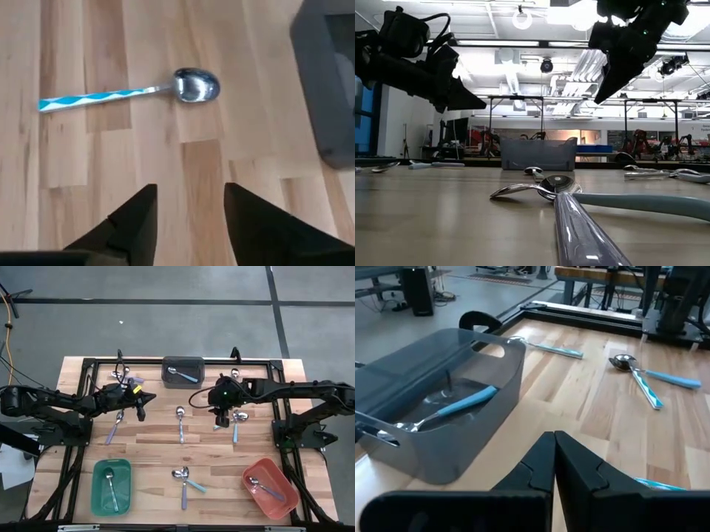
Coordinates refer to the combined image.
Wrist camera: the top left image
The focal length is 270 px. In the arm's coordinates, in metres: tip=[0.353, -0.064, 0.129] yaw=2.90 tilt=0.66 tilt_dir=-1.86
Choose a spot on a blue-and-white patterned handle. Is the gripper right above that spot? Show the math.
Blue-and-white patterned handle: at (125, 93)
Going straight down, the gripper lands at: (173, 214)
Gap right in the image ≈ -0.046 m
Gap up in the image ≈ 0.112 m
Image right, in the arm's axes = (cos(yaw), sin(yaw)) = (cos(2.90), sin(2.90)) = (-0.971, 0.239)
Image up, in the arm's axes = (-sin(yaw), cos(yaw)) = (-0.239, -0.971)
Move = gap right * image right + gap up * image up = -0.046 * (-0.971, 0.239) + 0.112 * (-0.239, -0.971) = (0.018, -0.120) m
Target = tip + move = (0.353, -0.064) + (0.018, -0.120) = (0.371, -0.184) m
Distance to move = sqrt(0.018^2 + (-0.120)^2) = 0.121 m
Lined up (within 0.02 m)? 0.121 >= 0.02, so no
